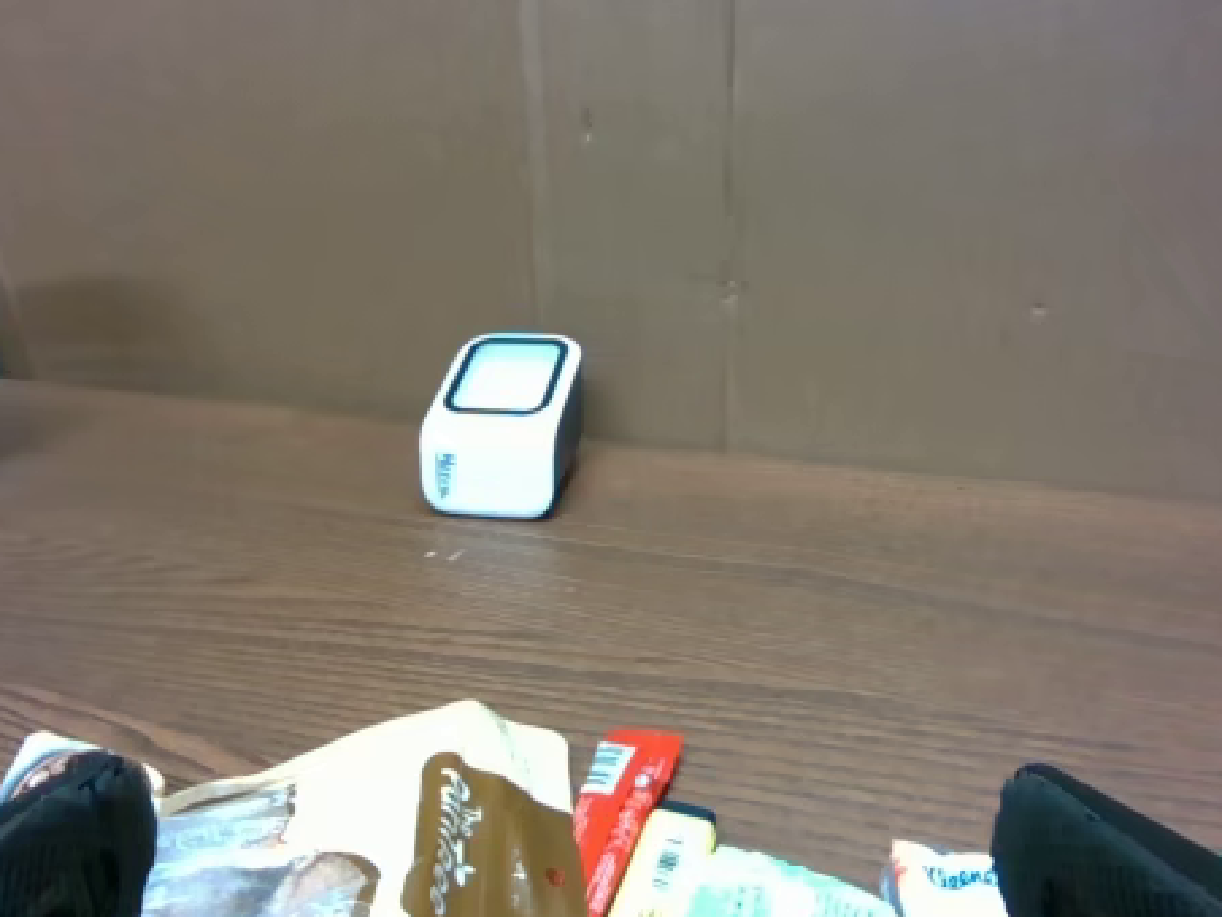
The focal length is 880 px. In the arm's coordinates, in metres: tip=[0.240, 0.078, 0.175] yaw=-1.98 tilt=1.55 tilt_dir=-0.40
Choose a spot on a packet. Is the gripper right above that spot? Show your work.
Packet: pixel (939, 883)
Where the gripper would land: below the picture
Offset right in the picture: about 0.104 m
Offset up in the picture: about 0.120 m
Picture right, in the arm's axes = (cos(yaw), sin(yaw)) = (cos(-1.98), sin(-1.98)) = (-0.398, -0.917)
Picture up, in the arm's axes = (-sin(yaw), cos(yaw)) = (0.917, -0.398)
Move = offset right * picture right + offset up * picture up = 0.104 * (-0.398, -0.917) + 0.120 * (0.917, -0.398) = (0.069, -0.143) m
Goal = tip + move = (0.240, 0.078) + (0.069, -0.143) = (0.309, -0.065) m
Distance to move = sqrt(0.069^2 + (-0.143)^2) = 0.159 m
Lined up (within 0.02 m)? 0.159 >= 0.02, so no
